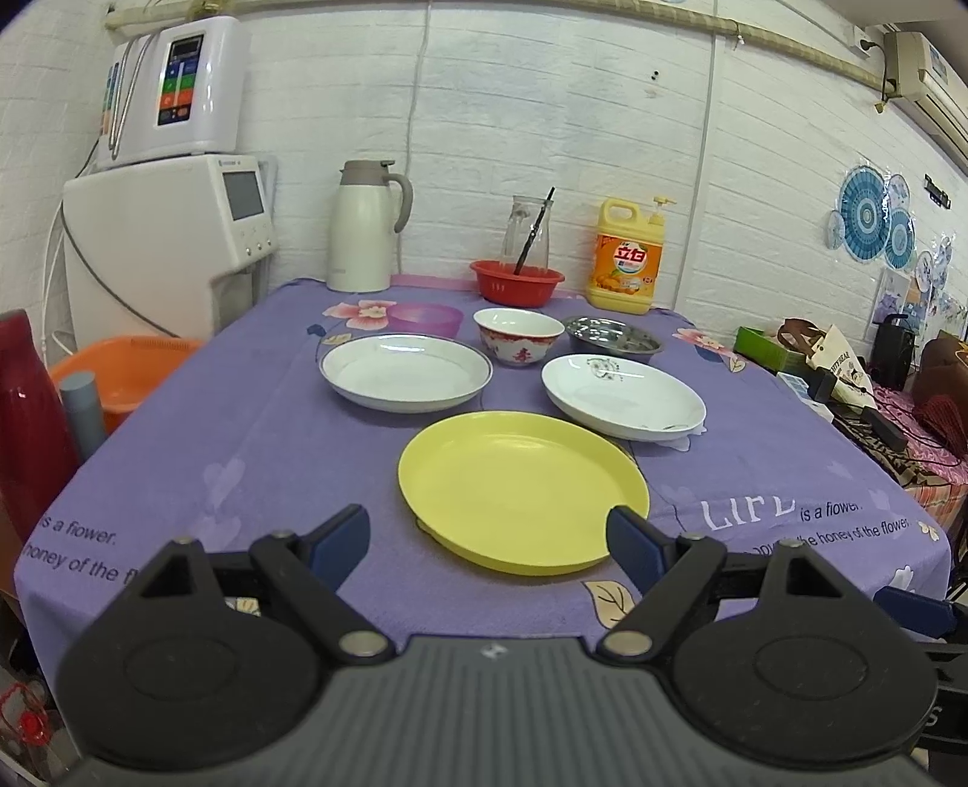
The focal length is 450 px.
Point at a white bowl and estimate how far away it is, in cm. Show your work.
Pixel: (398, 373)
Edge pixels: (322, 373), (491, 373)
Apparent size = 491 − 322 = 169 px
Actual size ≈ 17.1 cm
Distance from the camera = focal length × actual size ÷ apparent size = 450 × 17.1 ÷ 169 = 45.5 cm
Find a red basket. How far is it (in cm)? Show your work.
Pixel: (526, 290)
Edge pixels: (477, 279), (553, 291)
Apparent size = √((553 − 477)² + (291 − 279)²) = 77 px
Actual size ≈ 14.4 cm
Distance from the camera = focal length × actual size ÷ apparent size = 450 × 14.4 ÷ 77 = 84.2 cm
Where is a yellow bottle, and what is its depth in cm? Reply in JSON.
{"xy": [630, 241], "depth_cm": 86.1}
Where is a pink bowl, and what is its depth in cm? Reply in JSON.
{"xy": [415, 321], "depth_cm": 58.0}
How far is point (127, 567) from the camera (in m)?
0.193
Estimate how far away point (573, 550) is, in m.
0.279
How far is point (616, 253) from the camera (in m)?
0.873
